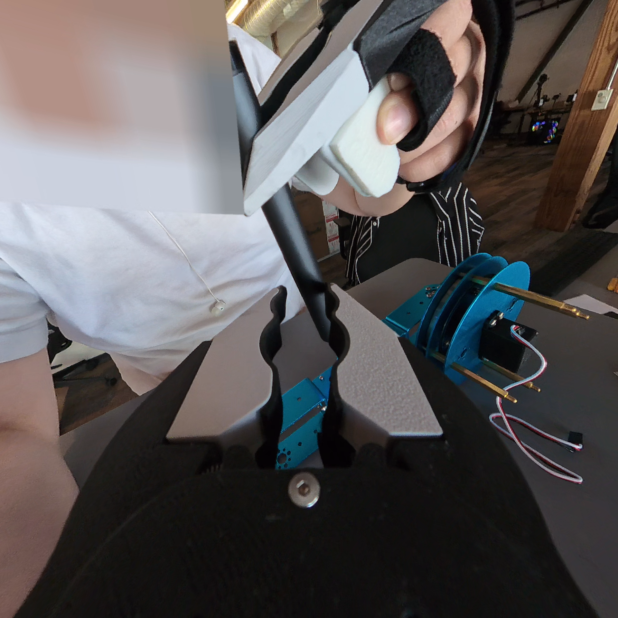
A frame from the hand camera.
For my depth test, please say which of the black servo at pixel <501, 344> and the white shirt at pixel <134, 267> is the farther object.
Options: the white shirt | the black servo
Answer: the white shirt
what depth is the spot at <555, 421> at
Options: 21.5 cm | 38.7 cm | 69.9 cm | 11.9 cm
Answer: 21.5 cm
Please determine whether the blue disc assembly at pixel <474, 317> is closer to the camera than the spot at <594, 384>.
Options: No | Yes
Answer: Yes
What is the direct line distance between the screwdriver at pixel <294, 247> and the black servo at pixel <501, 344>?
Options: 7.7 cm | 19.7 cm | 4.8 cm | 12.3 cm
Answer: 19.7 cm
